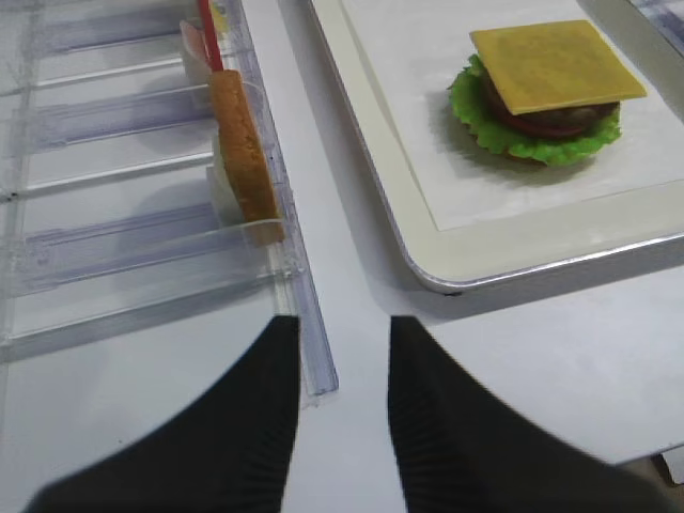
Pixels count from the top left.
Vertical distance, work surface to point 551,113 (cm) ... 4.2
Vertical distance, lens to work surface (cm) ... 27.8
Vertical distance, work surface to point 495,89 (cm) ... 3.8
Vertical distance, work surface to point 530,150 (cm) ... 2.3
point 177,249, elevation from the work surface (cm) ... 0.0
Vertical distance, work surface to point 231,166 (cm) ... 8.7
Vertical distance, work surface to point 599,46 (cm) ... 4.8
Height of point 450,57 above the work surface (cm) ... 0.0
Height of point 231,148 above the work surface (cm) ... 9.1
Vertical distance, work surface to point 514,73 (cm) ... 4.9
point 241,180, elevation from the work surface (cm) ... 8.1
